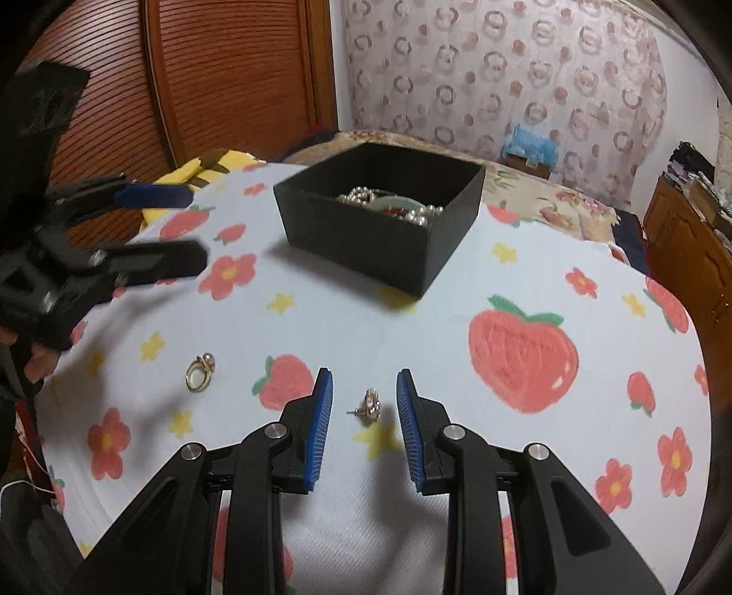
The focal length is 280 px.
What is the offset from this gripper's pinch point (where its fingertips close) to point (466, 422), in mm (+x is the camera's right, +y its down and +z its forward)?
(51, 21, 0)

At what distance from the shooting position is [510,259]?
0.685 ft

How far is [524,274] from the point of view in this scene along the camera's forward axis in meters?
0.196

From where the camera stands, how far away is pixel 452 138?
1.698m

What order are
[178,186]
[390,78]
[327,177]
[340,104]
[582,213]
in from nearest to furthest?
[178,186]
[327,177]
[582,213]
[390,78]
[340,104]

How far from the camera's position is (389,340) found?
0.166 meters

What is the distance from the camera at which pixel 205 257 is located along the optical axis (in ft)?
0.346

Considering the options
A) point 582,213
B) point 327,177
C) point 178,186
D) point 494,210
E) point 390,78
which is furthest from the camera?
point 390,78

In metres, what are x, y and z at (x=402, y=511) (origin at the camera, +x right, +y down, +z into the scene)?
(0.017, 0.092, 0.103)

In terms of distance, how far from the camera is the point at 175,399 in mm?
143

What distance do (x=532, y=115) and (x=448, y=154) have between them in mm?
906

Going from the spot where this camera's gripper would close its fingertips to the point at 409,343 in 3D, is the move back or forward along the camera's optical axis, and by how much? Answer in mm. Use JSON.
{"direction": "forward", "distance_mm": 35}

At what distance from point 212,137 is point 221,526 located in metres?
1.057

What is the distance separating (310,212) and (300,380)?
0.114 meters

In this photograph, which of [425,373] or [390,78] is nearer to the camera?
[425,373]

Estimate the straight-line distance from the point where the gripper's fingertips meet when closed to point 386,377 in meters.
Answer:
0.024

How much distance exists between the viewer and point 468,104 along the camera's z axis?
1.444 metres

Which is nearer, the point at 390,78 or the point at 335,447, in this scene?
the point at 335,447

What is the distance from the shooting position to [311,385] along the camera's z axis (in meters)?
0.149

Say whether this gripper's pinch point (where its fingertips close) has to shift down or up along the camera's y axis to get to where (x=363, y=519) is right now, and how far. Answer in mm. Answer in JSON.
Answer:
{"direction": "down", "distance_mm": 58}

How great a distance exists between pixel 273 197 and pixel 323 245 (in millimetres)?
151

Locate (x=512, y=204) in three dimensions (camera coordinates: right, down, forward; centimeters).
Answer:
(52.5, -37.2, 85.2)

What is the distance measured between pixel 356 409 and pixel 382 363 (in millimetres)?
31

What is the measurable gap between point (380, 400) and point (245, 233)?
21.1cm

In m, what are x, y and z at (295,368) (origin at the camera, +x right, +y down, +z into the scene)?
(-0.040, 0.034, 0.157)

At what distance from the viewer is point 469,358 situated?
0.154 meters

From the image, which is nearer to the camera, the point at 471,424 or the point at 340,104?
the point at 471,424
